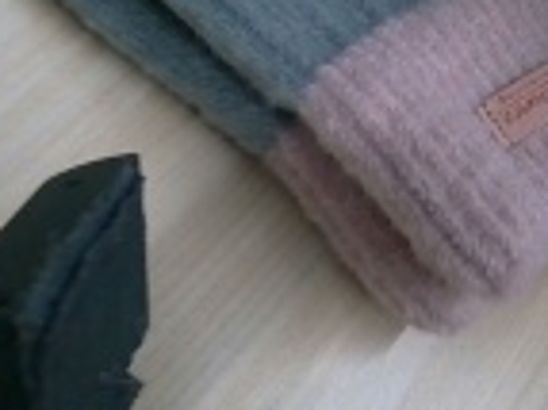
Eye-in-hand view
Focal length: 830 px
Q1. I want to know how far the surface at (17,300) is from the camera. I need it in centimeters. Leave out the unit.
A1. 7.3

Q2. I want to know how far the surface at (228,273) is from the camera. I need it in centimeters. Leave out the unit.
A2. 16.5

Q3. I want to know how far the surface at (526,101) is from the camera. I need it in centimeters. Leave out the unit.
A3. 17.4

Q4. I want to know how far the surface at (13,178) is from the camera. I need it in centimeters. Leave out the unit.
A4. 15.5

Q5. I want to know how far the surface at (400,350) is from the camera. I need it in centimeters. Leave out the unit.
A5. 17.4

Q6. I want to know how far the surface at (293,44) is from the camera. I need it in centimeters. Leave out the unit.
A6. 16.5

